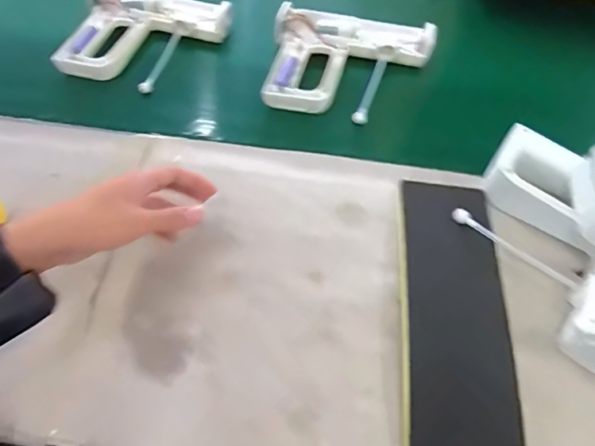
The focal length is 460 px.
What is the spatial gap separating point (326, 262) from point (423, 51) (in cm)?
34.7

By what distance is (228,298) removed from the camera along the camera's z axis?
0.462 metres

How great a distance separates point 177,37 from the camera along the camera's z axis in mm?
635

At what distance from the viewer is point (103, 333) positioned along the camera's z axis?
1.400 feet

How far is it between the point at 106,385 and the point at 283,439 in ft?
0.536

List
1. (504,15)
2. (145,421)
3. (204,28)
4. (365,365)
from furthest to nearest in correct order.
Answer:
(504,15) > (204,28) > (365,365) > (145,421)

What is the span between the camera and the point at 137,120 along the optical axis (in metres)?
0.621

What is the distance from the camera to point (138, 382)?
1.351 feet

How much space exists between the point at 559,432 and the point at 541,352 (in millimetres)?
66

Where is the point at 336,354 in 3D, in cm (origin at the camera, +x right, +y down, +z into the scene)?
(3.3, 12.2, 45.2)

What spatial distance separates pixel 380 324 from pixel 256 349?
0.121 meters

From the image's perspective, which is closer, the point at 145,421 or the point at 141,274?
the point at 145,421

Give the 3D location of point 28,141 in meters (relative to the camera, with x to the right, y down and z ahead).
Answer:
(-0.339, -0.102, 0.535)

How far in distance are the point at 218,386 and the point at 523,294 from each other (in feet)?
1.018

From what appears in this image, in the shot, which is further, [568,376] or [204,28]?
[204,28]

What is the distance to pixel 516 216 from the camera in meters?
0.533

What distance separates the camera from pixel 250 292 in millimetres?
470

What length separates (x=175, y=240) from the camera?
47.3 cm

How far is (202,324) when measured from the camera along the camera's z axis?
44.5 centimetres

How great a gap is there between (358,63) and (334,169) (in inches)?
8.35

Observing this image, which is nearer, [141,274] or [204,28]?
[141,274]

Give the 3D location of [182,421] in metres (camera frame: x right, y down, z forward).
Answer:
(-0.102, 0.171, 0.405)

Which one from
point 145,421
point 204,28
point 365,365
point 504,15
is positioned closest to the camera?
point 145,421
